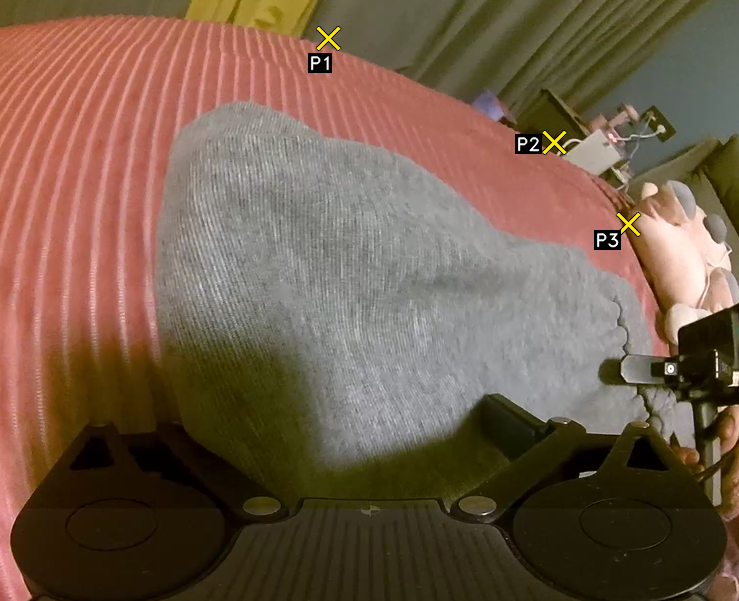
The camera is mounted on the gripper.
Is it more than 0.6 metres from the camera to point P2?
Yes.
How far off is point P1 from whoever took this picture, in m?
From the viewpoint of this photo, point P1 is 0.764 metres away.
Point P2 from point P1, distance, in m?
Measured point to point, point P2 and point P1 are 0.900 metres apart.
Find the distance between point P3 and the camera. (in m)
From the viewpoint of this photo, point P3 is 0.586 metres away.
